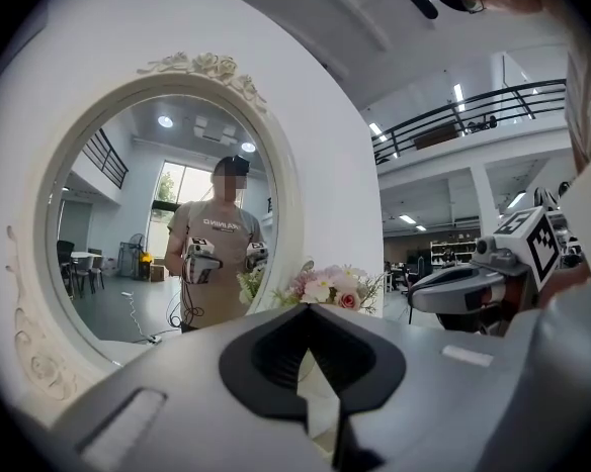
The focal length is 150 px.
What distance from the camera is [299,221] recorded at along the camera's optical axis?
319 mm

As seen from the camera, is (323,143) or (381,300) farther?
(381,300)

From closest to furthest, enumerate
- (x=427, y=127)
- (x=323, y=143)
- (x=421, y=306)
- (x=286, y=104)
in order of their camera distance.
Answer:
(x=421, y=306), (x=286, y=104), (x=323, y=143), (x=427, y=127)

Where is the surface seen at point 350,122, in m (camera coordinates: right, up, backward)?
(0.274, 0.580, -0.640)

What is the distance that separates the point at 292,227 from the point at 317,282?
0.430ft

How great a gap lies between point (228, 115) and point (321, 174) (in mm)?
281

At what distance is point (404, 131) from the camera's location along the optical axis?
2239 millimetres

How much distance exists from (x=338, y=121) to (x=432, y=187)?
2958 millimetres

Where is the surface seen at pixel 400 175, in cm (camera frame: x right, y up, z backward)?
(180.4, 105.6, -220.0)

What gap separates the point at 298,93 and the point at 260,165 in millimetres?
324

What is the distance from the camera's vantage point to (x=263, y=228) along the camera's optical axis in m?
0.313

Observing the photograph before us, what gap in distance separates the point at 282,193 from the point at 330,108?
0.518 m

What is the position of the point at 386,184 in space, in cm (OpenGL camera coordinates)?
(164.0, 94.3, -242.8)

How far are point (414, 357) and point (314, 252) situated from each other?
32.9 cm

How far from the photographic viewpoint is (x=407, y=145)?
2215 millimetres

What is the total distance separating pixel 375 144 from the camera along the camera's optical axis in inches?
105.02

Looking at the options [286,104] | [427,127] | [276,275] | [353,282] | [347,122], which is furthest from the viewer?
[427,127]

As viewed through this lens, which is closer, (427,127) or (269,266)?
(269,266)

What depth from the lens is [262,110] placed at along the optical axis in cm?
27.9

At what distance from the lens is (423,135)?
1.929 meters

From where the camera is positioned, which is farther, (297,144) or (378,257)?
(378,257)

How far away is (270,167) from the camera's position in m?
0.322

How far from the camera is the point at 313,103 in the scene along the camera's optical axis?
0.433 m
